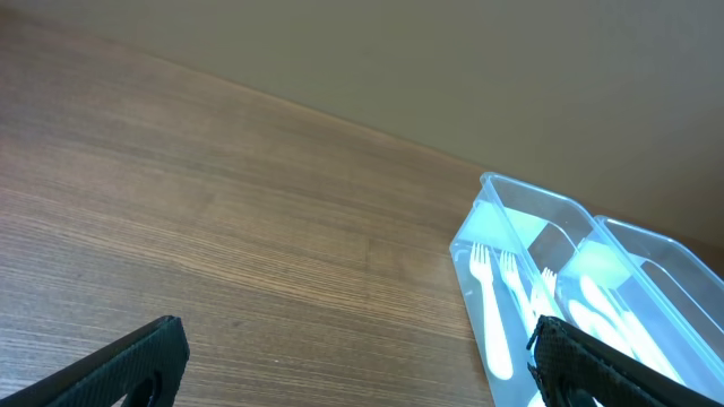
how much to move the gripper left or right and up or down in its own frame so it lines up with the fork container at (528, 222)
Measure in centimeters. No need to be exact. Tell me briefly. It's 19 centimeters to the right and 13 centimeters down.
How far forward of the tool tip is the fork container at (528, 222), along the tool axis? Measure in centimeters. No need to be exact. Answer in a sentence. The forward distance from the fingertips along the tool axis to the fork container at (528, 222) is 29 centimeters.
